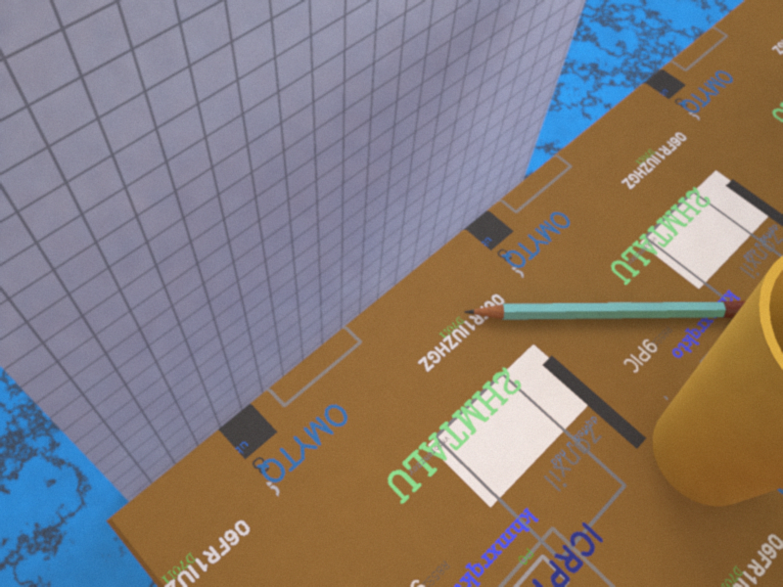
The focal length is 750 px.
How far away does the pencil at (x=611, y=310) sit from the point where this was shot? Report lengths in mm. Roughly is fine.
343 mm
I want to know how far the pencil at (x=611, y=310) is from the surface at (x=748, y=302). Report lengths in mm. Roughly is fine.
106 mm
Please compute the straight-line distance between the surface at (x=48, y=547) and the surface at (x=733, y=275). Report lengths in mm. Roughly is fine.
999 mm
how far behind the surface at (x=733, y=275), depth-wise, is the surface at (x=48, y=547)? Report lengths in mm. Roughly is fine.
675 mm
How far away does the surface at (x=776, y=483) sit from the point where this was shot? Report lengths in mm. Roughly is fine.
264 mm
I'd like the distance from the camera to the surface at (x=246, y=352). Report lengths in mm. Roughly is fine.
1025 mm
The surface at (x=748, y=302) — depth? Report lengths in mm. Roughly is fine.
238 mm
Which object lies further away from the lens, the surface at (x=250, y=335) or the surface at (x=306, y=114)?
the surface at (x=250, y=335)
